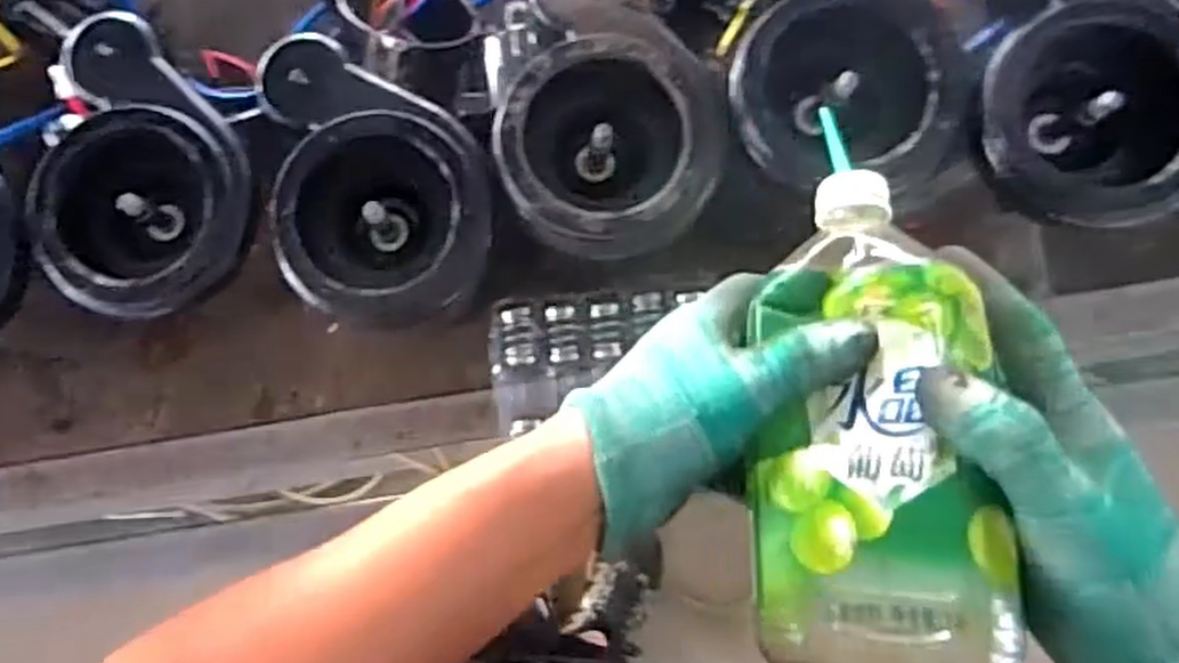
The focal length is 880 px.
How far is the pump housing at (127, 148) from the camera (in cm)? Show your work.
Opposite edges: (130, 13), (130, 321)
Real size ≈ 17.8 cm
Apparent size = 321 - 13 = 308 px
Depth = focal length · real size / apparent size = 880 · 17.8 / 308 = 50.9 cm
